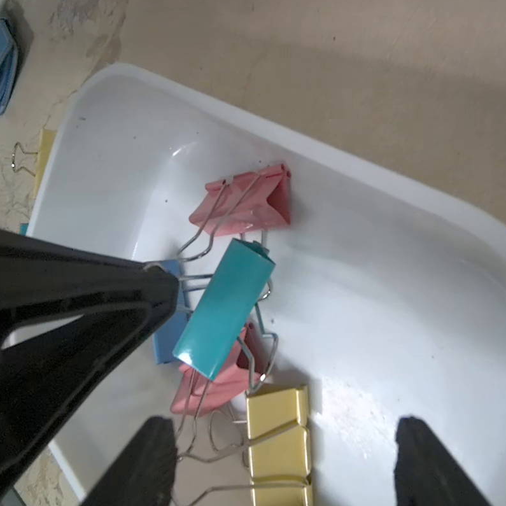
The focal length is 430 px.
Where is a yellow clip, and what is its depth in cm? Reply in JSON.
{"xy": [280, 453], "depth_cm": 18.9}
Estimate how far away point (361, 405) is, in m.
0.182
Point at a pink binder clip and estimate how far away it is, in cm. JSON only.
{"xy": [250, 207], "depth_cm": 20.4}
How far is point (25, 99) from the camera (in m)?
0.397
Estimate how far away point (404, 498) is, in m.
0.091
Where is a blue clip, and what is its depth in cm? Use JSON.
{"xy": [246, 267], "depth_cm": 17.8}
